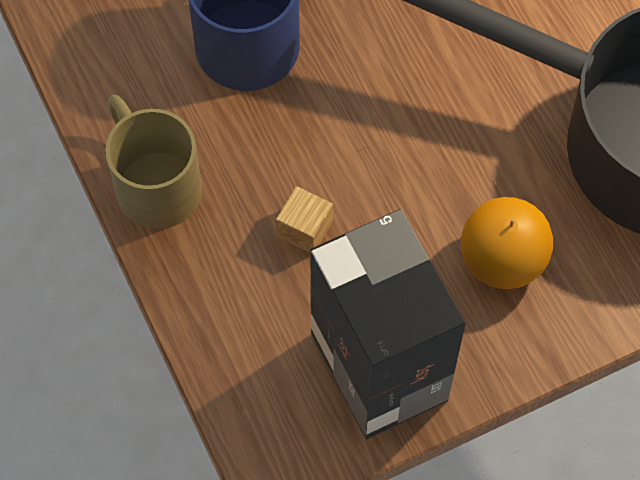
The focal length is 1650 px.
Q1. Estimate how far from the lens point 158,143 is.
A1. 4.4 feet

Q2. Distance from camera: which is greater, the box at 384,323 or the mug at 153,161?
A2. the mug

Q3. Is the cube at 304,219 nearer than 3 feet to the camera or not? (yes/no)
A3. no

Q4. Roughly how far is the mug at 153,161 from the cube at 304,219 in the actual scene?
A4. 0.5 feet

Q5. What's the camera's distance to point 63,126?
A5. 4.5 feet

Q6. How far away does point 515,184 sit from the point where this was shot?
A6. 4.5 feet

